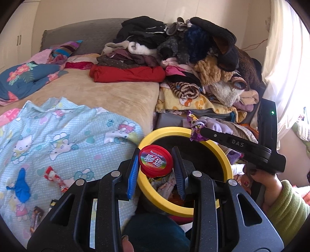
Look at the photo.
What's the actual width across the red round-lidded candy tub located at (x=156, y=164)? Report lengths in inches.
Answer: 1.2in
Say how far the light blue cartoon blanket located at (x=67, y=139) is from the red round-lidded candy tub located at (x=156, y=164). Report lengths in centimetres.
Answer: 31.5cm
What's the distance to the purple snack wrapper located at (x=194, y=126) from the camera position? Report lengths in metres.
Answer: 0.249m
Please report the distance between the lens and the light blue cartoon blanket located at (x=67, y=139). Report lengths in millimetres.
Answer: 281mm
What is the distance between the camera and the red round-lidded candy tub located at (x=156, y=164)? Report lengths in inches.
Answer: 3.9in
